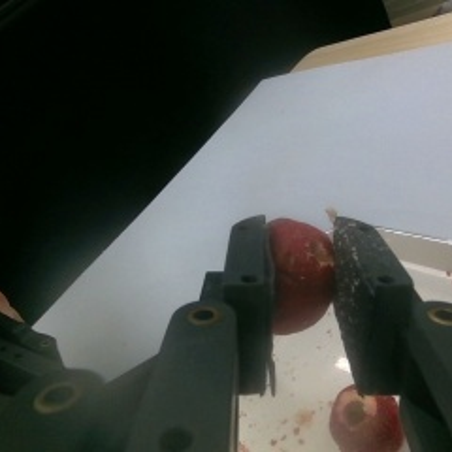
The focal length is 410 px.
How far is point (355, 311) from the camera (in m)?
0.08
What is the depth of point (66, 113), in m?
1.04
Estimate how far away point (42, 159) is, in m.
1.03
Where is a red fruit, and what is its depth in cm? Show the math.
Position in the image: (300, 245)
Opposite edges: (300, 223), (305, 329)
Size in the image = √((305 − 300)² + (329 − 223)²) = 106 px
Real size ≈ 2.6 cm
Distance from the camera = focal length × real size / size in the image = 410 × 2.6 / 106 = 10.1 cm
